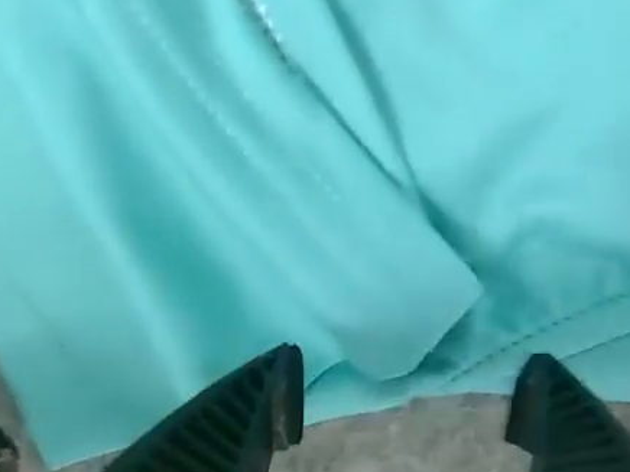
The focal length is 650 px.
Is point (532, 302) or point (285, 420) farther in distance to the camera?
point (532, 302)

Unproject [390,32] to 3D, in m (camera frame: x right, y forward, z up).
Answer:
(0.017, 0.144, 0.044)

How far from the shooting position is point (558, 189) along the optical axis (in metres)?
0.15

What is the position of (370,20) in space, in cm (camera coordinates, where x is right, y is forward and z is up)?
(1.2, 14.4, 4.7)

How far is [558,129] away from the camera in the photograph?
14.6 centimetres

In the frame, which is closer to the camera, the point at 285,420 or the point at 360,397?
the point at 285,420

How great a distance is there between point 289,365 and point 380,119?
6.1cm

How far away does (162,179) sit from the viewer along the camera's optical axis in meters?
0.16

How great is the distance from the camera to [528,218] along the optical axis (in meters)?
0.15

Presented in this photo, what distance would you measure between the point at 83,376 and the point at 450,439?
0.10 metres

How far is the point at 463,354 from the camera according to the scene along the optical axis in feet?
0.56

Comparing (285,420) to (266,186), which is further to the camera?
(266,186)

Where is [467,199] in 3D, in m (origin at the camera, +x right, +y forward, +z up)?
(0.036, 0.154, 0.009)

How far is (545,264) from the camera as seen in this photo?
159 millimetres

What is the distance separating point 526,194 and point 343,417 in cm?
7.8

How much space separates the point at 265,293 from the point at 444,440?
0.214 feet

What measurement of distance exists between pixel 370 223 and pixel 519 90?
0.04 m

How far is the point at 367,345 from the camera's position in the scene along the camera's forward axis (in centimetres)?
17.0

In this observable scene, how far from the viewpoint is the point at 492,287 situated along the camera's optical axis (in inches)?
6.43

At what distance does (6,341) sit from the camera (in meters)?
0.18

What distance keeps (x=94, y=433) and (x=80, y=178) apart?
7.9 cm
